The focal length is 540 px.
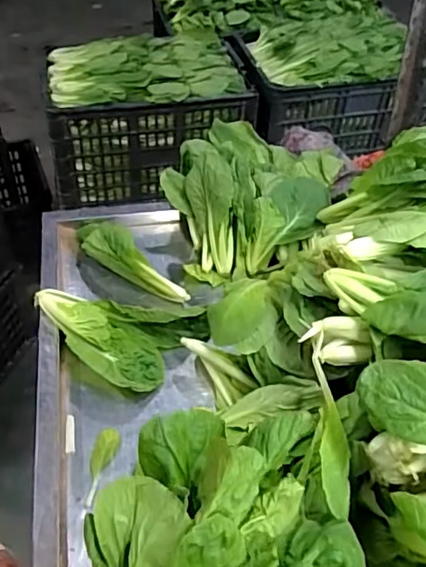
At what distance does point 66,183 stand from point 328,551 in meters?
1.095

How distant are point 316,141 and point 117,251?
29.8 cm

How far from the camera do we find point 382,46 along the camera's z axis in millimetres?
1316

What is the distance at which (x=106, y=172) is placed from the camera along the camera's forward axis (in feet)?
4.179

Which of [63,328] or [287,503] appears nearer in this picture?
[287,503]

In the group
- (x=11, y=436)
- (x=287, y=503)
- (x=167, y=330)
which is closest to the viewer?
(x=287, y=503)

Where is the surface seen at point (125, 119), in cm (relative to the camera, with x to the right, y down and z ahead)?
(-19.4, -36.5, 118.5)

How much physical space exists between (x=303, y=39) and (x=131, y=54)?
43.3 cm

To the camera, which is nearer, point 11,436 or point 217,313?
point 217,313

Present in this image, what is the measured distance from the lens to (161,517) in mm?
299

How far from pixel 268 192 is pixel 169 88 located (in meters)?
0.645

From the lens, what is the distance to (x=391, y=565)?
37.4 cm

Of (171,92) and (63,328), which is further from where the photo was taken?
(171,92)

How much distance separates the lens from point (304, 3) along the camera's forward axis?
152.9 cm

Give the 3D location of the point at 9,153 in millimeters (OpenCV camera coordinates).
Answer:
(-699, -448, 1818)

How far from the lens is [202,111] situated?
3.941 feet

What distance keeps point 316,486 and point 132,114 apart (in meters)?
0.977

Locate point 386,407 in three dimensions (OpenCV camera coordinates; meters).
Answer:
(0.104, 0.074, 0.335)

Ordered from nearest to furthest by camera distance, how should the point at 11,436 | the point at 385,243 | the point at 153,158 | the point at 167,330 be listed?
the point at 385,243, the point at 167,330, the point at 153,158, the point at 11,436

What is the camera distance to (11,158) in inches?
72.75

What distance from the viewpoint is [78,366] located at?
556 mm

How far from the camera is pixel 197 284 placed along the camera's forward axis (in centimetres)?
63.2

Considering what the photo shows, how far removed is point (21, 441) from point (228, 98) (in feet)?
3.263
